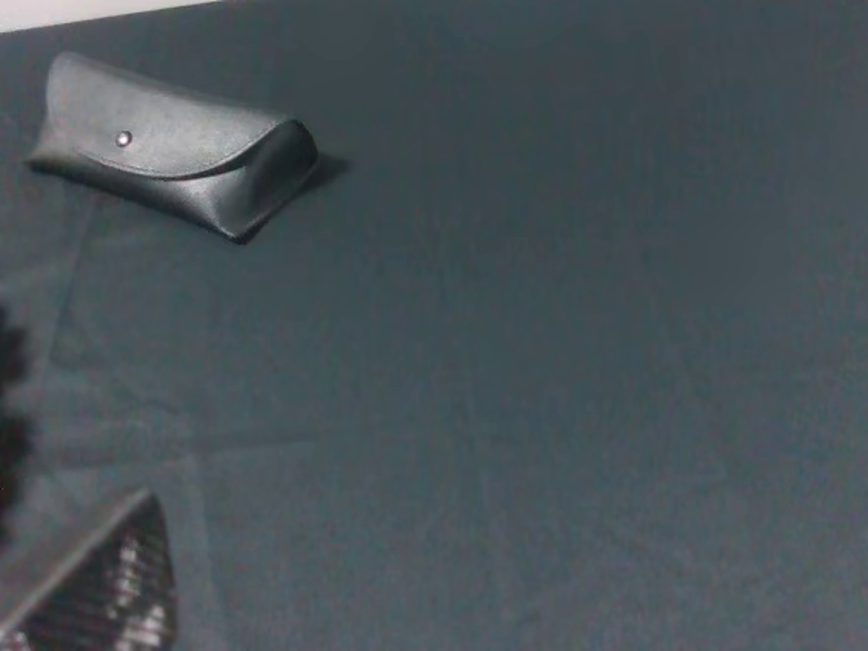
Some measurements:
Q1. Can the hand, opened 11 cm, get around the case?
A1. yes

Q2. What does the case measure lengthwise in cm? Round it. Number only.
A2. 15

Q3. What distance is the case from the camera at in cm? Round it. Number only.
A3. 48

